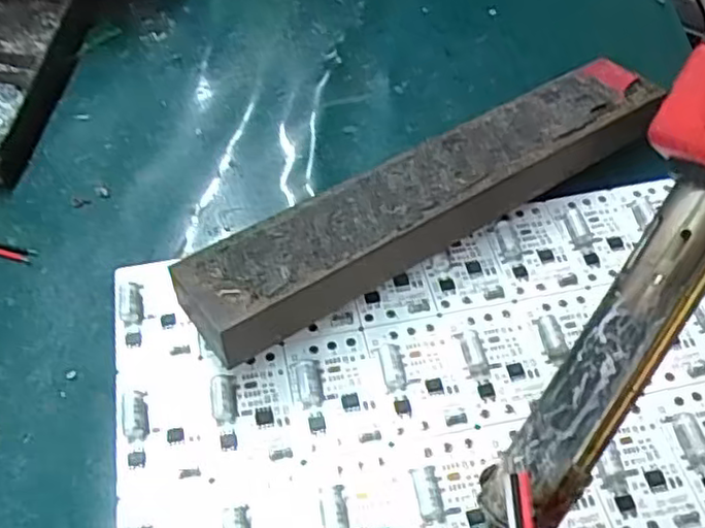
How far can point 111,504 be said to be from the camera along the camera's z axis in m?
0.19

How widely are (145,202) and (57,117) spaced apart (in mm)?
65

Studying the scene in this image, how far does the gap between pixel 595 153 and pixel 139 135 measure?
0.577 ft

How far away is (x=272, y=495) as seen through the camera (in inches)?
7.60

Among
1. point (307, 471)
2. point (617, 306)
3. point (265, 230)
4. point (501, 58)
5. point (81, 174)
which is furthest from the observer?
point (501, 58)

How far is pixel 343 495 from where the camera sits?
19.2 centimetres

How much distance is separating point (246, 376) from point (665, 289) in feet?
0.40

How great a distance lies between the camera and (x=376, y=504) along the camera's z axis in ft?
0.62

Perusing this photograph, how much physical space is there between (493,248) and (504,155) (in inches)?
1.25

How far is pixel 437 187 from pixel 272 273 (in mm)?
63

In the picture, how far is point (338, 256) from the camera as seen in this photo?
20.9 cm

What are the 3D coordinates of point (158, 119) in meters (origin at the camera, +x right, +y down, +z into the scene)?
(-0.079, -0.059, 0.288)

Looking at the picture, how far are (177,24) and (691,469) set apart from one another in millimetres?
275

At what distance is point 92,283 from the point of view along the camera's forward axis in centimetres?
23.9

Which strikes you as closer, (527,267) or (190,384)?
(190,384)

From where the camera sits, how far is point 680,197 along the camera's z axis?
14.6 centimetres

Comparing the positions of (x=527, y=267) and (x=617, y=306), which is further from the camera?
(x=527, y=267)

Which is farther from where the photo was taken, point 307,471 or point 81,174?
point 81,174

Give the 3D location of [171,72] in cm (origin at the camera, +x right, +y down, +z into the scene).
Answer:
(-7.8, -8.2, 30.5)

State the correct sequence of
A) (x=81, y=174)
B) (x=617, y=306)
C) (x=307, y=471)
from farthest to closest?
1. (x=81, y=174)
2. (x=307, y=471)
3. (x=617, y=306)

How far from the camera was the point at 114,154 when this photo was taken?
277mm

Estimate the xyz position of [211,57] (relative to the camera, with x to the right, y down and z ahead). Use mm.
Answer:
(-62, -91, 312)

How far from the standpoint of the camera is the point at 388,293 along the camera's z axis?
0.23 meters
